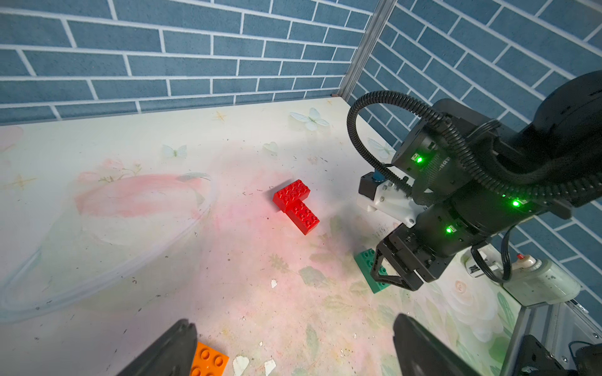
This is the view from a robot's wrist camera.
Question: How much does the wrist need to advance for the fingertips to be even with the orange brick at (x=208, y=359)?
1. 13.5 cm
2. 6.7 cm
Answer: 2

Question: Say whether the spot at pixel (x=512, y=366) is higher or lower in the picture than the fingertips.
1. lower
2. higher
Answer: 1

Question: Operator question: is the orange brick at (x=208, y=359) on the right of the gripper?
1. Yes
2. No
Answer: 2

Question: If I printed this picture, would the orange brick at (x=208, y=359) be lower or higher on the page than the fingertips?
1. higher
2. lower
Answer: 2

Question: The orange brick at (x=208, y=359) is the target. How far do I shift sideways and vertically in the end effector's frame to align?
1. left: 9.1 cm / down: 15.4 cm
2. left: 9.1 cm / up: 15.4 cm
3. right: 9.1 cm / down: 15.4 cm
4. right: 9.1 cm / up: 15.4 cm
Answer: 1

